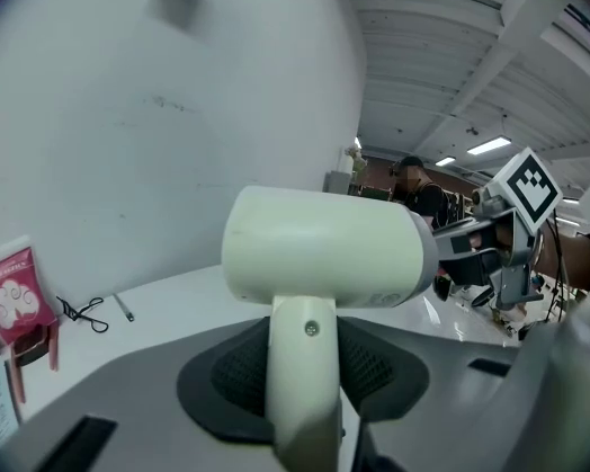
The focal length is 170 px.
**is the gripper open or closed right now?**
It's closed around the handle of the object it's holding.

**Is the spot at pixel (208, 306) nearer to the point the photo was taken from than the barrel seen at (324, 248)? True or false?**
False.

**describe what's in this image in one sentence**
A wrist or hand-held gripper camera view of a pale hair dryer held upright by its handle over a white table, with scissors and a pink package to the left and people in a workshop-like room behind.

**How far off is the spot at pixel (234, 98) from whoever took this picture? A rough figure will do. Write numbers in words.**
Thirty-two centimetres.

**Along the viewing direction, how far away is the spot at pixel (313, 225)? A rough figure will do. Write numbers in words.**
Eight centimetres.

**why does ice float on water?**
Ice is less dense than liquid water because its molecules are spaced further apart when frozen.

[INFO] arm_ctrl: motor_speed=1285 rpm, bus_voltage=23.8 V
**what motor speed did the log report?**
1285 rpm

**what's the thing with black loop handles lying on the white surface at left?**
It looks like a pair of scissors.

